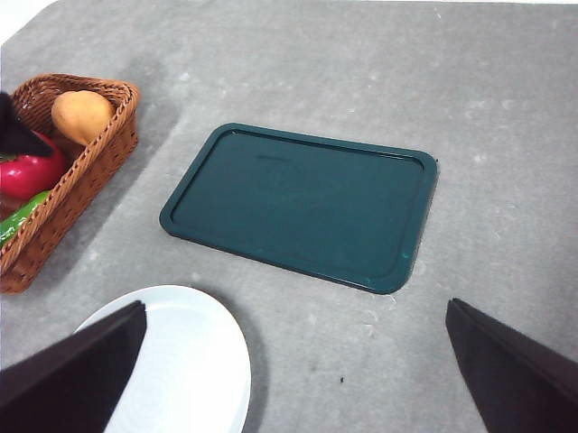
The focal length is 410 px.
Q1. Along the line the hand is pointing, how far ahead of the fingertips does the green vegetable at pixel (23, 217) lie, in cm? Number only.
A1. 30.1

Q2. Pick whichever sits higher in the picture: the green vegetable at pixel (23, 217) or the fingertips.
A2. the green vegetable at pixel (23, 217)

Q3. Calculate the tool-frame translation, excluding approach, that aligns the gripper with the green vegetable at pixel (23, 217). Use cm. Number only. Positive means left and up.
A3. [29.0, -8.8]

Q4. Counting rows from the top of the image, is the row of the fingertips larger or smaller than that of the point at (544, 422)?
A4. smaller

